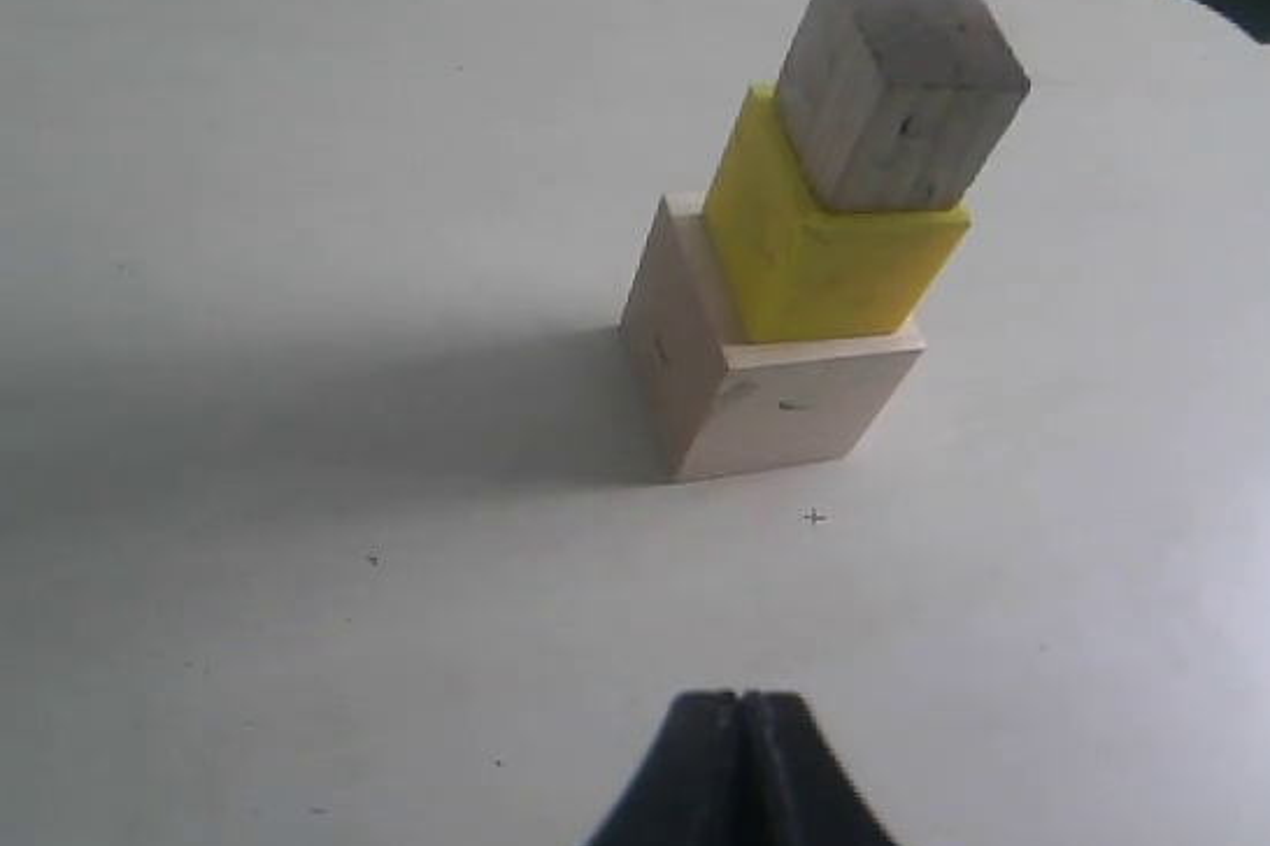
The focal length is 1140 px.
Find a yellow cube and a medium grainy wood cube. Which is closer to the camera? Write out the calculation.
Yellow cube: pixel (812, 270), depth ~ 36.3 cm
Medium grainy wood cube: pixel (905, 82), depth ~ 31.1 cm
Comparison: 31.1 < 36.3
Closer: medium grainy wood cube
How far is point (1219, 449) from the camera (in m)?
0.541
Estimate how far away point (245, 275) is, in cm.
44.0
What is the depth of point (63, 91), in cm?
46.0
